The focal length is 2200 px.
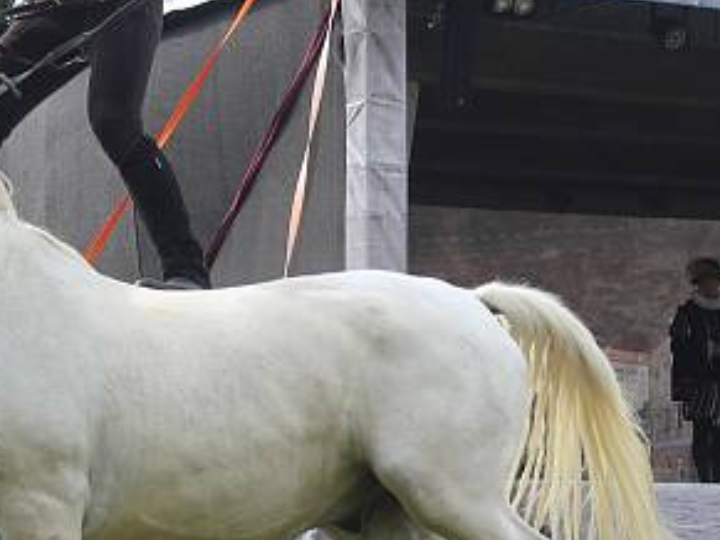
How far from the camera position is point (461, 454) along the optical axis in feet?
19.9

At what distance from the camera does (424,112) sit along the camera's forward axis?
58.9 feet

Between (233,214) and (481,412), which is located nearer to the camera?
(481,412)

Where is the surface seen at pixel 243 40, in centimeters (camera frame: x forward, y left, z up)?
(1399, 74, 146)

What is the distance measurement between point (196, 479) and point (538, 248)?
49.5 feet

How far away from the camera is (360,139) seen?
41.8ft

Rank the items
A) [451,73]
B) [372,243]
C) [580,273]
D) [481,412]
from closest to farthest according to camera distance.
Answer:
[481,412]
[372,243]
[451,73]
[580,273]

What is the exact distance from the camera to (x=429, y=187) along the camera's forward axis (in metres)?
20.2

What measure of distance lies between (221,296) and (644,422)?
14.4 metres

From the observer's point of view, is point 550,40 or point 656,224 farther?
point 656,224

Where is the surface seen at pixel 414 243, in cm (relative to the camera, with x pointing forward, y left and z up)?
(2035, -50, 24)

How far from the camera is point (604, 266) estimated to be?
2085 centimetres

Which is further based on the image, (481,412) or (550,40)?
(550,40)

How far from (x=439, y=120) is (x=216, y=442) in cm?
1285

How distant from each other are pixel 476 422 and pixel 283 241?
7371mm

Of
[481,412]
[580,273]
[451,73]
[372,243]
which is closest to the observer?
[481,412]

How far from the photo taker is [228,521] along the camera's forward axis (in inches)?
229

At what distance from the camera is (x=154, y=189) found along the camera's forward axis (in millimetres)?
7887

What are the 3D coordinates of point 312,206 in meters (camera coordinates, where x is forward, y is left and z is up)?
(13.16, 0.28, 0.38)

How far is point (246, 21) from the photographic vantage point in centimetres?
1399

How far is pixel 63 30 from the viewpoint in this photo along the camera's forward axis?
765 cm

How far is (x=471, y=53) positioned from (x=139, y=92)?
24.6 feet

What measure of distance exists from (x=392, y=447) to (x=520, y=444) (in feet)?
1.62
